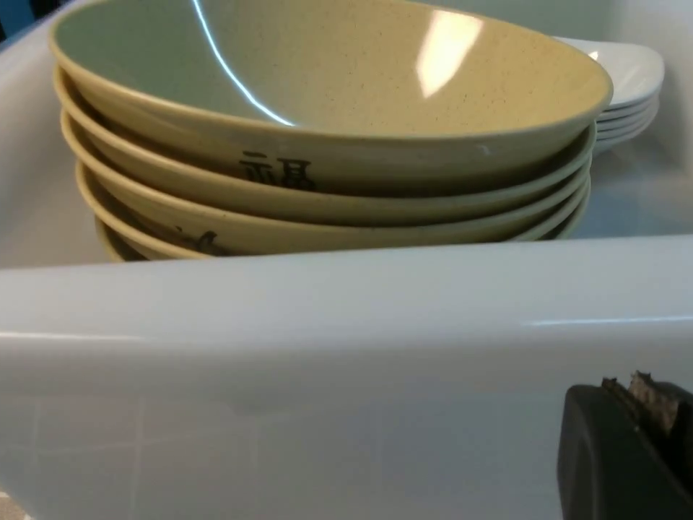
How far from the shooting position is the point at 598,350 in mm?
112

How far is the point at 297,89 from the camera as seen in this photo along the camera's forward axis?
34.6 centimetres

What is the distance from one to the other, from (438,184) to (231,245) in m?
0.063

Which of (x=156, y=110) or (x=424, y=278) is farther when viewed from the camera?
(x=156, y=110)

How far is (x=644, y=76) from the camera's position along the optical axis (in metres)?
0.436

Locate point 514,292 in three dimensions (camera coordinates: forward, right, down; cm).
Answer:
(11.8, 3.1, 0.6)

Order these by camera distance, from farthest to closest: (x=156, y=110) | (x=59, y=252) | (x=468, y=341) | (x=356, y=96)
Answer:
(x=356, y=96)
(x=59, y=252)
(x=156, y=110)
(x=468, y=341)

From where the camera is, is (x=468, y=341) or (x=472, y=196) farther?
(x=472, y=196)

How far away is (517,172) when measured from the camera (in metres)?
0.197

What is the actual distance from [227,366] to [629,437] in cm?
6.7

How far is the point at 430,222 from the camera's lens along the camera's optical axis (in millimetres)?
190

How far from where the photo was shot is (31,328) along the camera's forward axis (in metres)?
0.119

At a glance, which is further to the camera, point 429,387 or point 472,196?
point 472,196

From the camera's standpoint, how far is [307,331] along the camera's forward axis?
114 mm

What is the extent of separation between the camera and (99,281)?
12.9 centimetres

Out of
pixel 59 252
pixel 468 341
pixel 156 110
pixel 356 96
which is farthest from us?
pixel 356 96

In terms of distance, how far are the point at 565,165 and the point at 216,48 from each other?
7.92 inches

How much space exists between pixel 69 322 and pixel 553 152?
0.482ft

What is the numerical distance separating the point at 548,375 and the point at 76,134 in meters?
0.177

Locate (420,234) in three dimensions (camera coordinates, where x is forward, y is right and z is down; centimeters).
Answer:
(18.9, 2.2, -0.7)

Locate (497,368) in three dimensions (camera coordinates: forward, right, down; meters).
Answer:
(0.114, 0.027, 0.019)

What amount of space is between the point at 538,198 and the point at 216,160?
101 millimetres

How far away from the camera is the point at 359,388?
0.400 ft
